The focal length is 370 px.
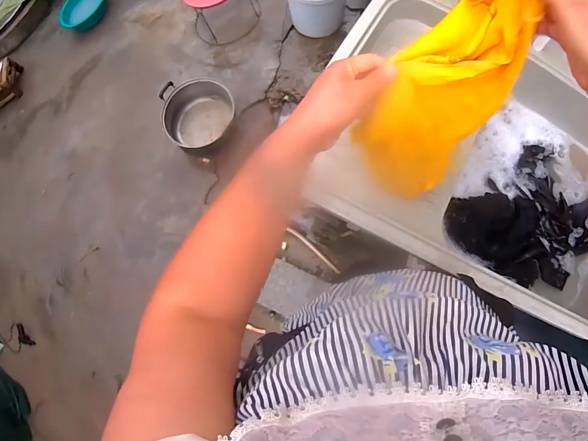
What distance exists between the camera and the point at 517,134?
77.9 centimetres

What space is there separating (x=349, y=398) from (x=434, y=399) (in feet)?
0.186

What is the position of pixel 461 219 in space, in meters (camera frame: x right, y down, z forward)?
(0.357, 0.000, 0.744)

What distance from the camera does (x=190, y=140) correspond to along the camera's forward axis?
68.67 inches

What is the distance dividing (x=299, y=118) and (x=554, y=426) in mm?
352

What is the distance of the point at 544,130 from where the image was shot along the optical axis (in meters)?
0.782

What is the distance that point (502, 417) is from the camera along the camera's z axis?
18.7cm

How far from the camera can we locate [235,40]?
6.082 ft

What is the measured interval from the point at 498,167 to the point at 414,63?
1.703 ft

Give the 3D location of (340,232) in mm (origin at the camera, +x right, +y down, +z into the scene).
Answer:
(193, 48, 1544)

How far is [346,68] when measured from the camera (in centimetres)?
38.2

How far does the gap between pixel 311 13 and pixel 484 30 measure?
4.897 feet

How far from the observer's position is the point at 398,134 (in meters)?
0.454

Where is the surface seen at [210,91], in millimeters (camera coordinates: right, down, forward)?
(-434, -628, 1751)

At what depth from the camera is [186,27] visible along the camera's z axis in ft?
6.302

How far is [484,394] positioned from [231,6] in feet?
7.361

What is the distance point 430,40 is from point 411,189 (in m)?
0.250

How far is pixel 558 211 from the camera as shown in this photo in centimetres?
72.0
